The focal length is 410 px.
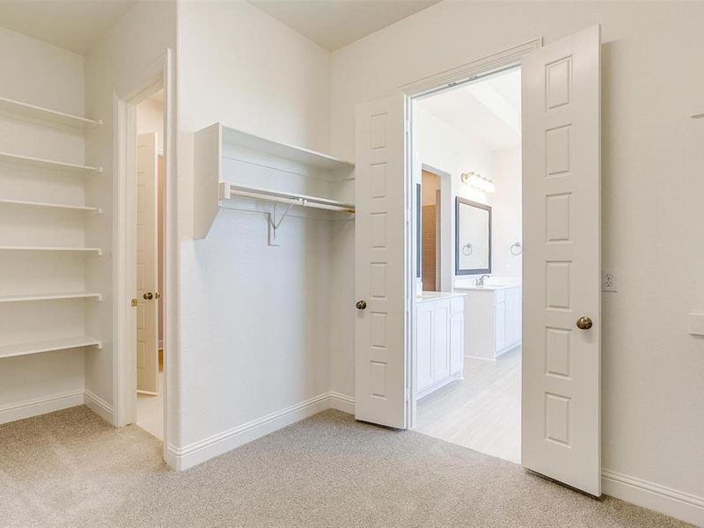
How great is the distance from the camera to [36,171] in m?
3.09

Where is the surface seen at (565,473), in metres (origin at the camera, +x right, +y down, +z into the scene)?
(1.09, 1.07, 2.04)

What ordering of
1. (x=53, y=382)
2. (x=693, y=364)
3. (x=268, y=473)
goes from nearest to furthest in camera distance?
(x=693, y=364) → (x=268, y=473) → (x=53, y=382)

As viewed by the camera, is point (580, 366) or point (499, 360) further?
point (499, 360)

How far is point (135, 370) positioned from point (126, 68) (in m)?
2.11

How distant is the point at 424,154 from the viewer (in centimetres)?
446

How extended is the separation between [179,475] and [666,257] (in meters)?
2.70

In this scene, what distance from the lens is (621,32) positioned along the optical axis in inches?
77.6

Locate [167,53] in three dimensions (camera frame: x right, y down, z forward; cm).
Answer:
(-106, -121, 236)

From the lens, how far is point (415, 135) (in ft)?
9.42

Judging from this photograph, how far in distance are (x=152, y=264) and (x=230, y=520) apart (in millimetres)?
2372

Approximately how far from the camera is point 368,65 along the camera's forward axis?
3.03m

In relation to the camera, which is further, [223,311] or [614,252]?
[223,311]

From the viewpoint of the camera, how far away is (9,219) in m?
2.98

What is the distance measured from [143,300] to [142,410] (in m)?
0.93

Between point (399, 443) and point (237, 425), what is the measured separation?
104cm

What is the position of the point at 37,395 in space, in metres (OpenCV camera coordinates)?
(-2.39, 1.00, 3.15)

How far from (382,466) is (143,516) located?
3.94 feet

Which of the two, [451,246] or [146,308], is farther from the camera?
[451,246]

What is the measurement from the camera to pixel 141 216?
3.61m

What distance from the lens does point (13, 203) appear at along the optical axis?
2772 millimetres

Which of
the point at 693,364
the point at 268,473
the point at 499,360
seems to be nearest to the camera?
the point at 693,364

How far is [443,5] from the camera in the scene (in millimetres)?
2609
